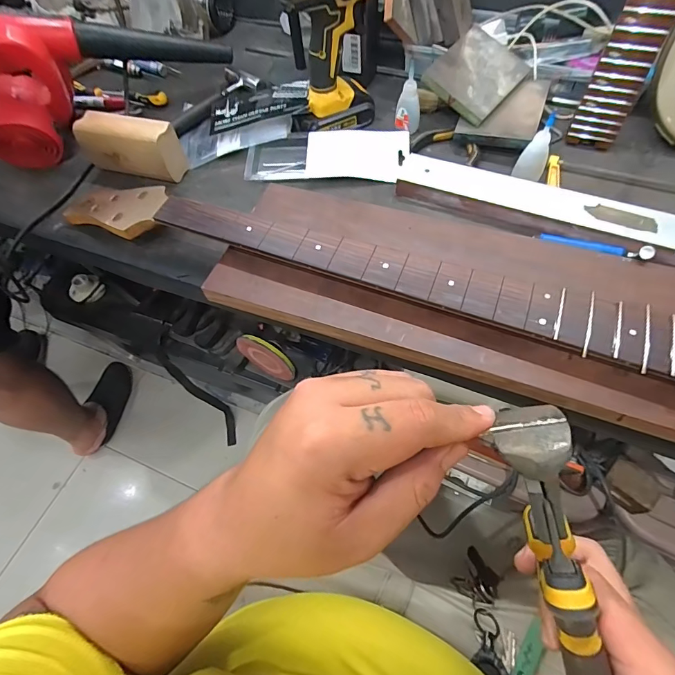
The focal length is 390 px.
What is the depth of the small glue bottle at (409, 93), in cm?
51.8
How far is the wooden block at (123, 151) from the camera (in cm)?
51.1
